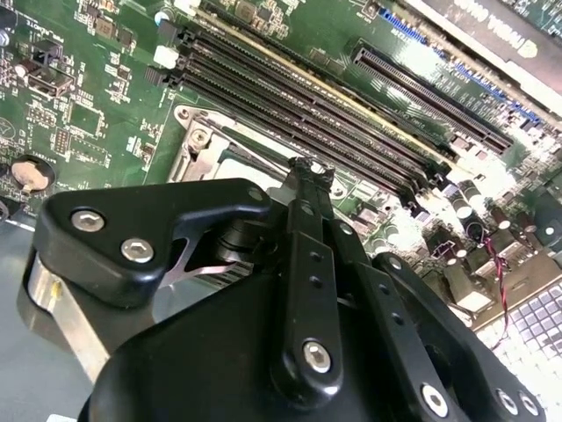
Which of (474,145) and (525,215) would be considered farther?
(525,215)

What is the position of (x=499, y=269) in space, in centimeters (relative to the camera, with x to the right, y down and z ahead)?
(12.1, 3.3, 19.0)

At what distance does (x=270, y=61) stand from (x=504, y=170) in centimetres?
13.6

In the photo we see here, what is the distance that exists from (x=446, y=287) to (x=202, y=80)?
191 mm

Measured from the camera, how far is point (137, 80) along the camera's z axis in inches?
6.59

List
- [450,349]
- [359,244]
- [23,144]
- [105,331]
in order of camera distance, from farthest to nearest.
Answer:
[23,144] → [359,244] → [450,349] → [105,331]

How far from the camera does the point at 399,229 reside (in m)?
0.215

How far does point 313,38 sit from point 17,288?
0.678 feet

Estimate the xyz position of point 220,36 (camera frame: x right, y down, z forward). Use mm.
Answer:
(-26, -76, 153)

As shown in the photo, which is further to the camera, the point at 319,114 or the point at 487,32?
the point at 319,114

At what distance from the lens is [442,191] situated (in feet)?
0.567

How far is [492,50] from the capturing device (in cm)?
8.8

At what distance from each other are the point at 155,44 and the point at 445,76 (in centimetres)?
13.3

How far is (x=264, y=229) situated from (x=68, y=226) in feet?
0.182

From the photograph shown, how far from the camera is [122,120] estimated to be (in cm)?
18.1

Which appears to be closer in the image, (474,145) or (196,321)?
(196,321)

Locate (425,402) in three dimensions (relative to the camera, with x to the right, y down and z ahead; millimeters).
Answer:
(26, 34, 62)

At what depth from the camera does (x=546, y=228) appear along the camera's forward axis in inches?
7.69

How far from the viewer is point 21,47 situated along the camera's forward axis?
161 millimetres

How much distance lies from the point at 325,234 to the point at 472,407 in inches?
2.44

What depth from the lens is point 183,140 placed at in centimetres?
18.4

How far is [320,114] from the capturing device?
6.78 inches

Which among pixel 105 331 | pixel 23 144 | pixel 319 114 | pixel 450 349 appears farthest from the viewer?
pixel 23 144
